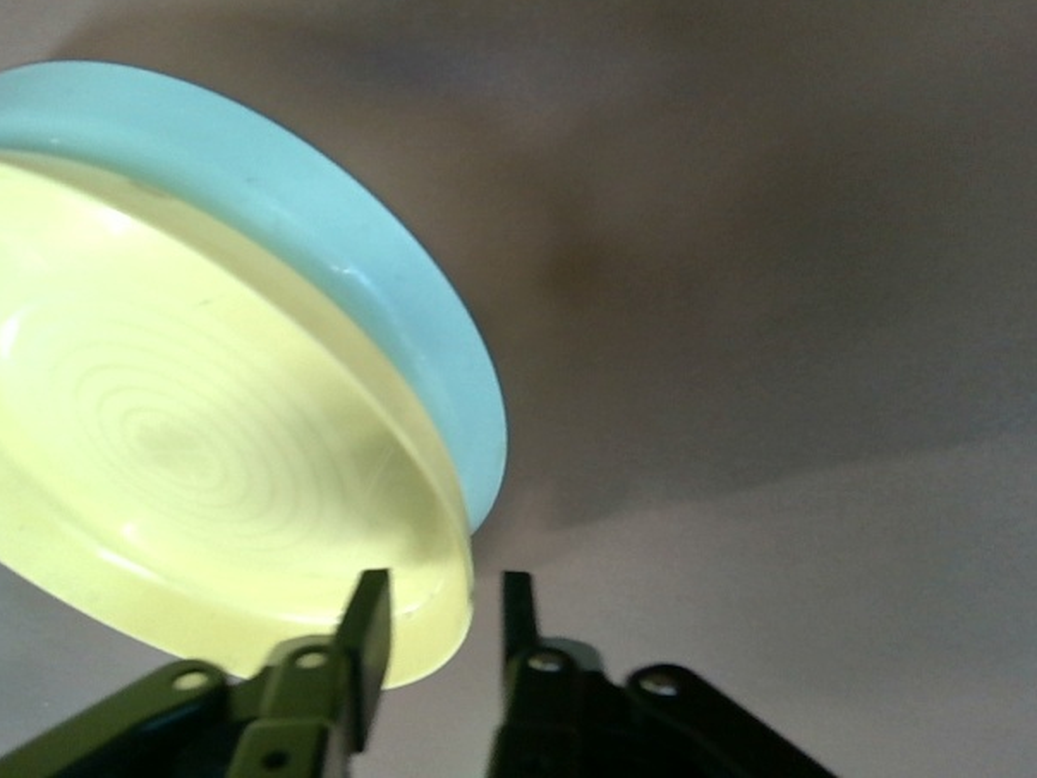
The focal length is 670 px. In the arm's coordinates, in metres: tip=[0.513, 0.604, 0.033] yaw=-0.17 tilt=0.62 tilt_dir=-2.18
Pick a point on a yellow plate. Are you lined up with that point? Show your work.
Yellow plate: pixel (181, 442)
Where the gripper would land if lowered vertically: (457, 585)
Error right in the image ≈ -0.079 m
Error up in the image ≈ 0.023 m
Image right, in the arm's axes = (cos(yaw), sin(yaw)) = (cos(-0.17), sin(-0.17)) = (0.986, -0.169)
Image up, in the arm's axes = (-sin(yaw), cos(yaw)) = (0.169, 0.986)
Move = error right × image right + error up × image up = -0.079 × (0.986, -0.169) + 0.023 × (0.169, 0.986) = (-0.074, 0.036) m
Target = tip + move = (0.513, 0.604) + (-0.074, 0.036) = (0.439, 0.640) m
Length of the move = √((-0.074)² + 0.036²) = 0.082 m
Lined up (within 0.02 m)? 0.082 ≥ 0.02, so no
